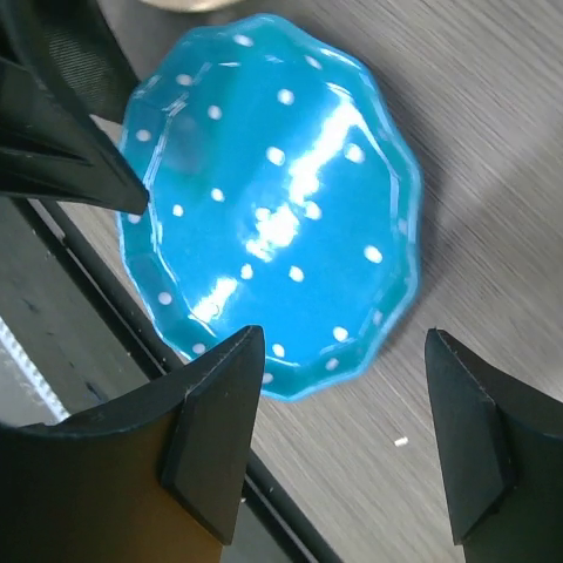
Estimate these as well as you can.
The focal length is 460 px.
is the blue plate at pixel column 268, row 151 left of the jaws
Yes.
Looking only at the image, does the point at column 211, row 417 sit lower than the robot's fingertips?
Yes.
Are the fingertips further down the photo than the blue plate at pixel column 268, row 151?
Yes.
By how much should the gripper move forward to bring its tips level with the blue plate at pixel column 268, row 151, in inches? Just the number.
4.9
